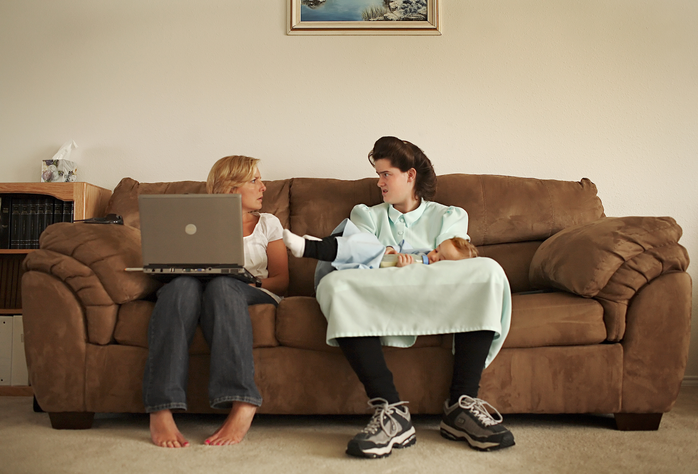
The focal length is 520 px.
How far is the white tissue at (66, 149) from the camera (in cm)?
253.3
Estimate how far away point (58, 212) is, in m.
2.32
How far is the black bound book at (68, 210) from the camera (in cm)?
232.8
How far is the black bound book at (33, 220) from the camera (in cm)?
231.4
